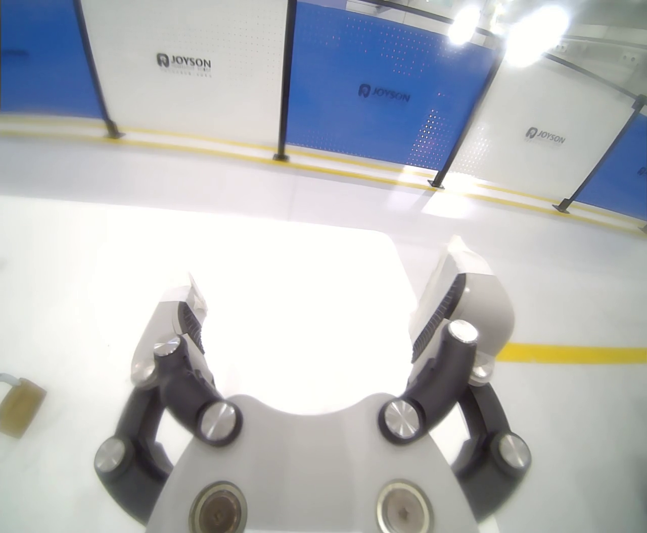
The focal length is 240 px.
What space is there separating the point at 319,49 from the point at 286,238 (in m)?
1.80

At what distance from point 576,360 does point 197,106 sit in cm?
286.2

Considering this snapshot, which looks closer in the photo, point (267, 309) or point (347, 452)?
point (347, 452)

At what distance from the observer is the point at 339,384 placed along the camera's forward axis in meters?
0.27

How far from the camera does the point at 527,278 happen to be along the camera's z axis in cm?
149.0

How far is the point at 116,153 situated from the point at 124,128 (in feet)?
1.18

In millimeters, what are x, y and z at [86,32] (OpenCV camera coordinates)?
(-1635, -1554, 1458)

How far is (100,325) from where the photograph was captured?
10.55 inches

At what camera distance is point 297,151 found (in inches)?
82.24

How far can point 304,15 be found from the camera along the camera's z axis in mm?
1470

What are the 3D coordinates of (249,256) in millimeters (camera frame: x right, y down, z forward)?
(-113, 0, 383)

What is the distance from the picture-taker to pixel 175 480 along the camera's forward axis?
0.159 ft

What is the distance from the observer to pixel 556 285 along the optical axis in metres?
1.49

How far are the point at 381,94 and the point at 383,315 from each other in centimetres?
195.6

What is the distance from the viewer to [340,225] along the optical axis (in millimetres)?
1568

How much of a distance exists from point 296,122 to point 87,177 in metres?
1.51

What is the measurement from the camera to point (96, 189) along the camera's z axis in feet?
4.75

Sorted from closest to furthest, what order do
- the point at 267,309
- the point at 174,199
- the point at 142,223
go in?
the point at 267,309 < the point at 142,223 < the point at 174,199

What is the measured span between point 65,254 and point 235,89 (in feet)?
6.27

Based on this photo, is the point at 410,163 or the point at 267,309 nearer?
the point at 267,309

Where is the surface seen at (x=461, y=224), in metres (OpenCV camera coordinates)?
(1.064, -0.243, 1.831)

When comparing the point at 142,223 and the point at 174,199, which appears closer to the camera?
the point at 142,223

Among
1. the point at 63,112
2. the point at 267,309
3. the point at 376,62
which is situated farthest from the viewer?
the point at 63,112
